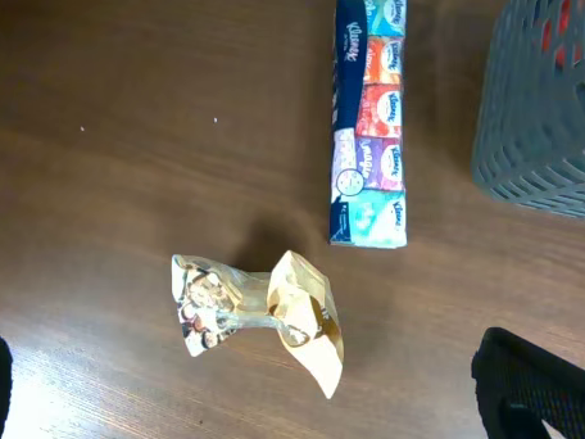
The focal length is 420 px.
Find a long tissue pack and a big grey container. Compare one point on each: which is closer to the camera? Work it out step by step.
Long tissue pack: pixel (368, 197), depth ≈ 40.2 cm
Big grey container: pixel (574, 155), depth ≈ 25.5 cm
Comparison: 25.5 < 40.2
Closer: big grey container
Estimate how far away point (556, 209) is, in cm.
38.2
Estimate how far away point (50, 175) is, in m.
0.502
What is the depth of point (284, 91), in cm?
49.1
